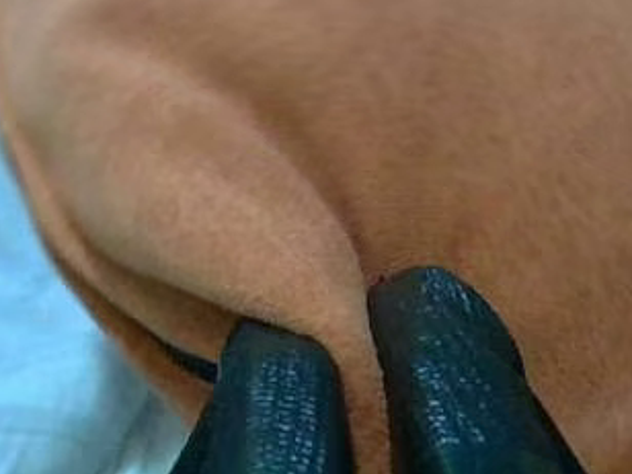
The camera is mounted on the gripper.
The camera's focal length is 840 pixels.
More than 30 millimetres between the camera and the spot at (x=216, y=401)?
Yep
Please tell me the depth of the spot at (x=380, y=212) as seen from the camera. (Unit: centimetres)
Approximately 10.2 centimetres
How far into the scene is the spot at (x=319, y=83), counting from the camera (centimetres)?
Approximately 11.0 centimetres
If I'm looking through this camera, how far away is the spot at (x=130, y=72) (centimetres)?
Approximately 11.3 centimetres
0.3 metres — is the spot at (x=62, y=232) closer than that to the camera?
Yep
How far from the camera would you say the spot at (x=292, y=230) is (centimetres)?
Approximately 8.9 centimetres
